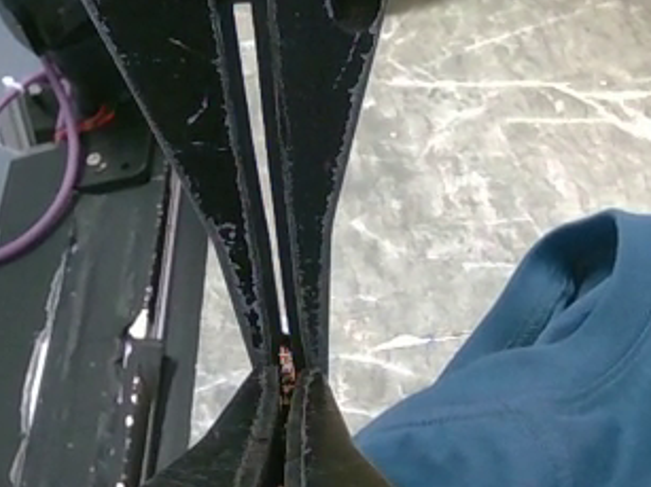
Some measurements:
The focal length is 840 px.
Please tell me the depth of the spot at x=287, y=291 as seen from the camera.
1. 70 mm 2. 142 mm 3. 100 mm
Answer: 2.
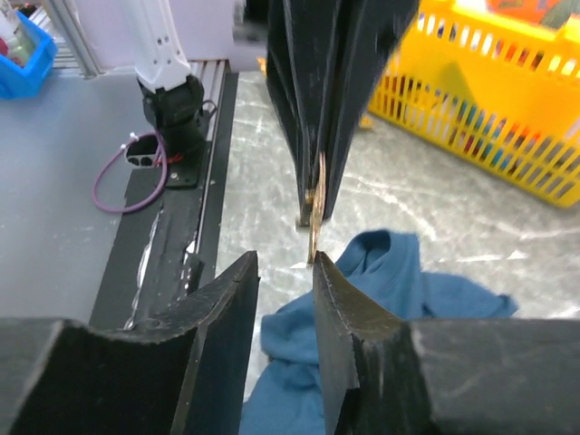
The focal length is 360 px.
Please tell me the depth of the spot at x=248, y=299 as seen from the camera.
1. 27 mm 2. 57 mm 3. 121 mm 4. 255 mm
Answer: 3.
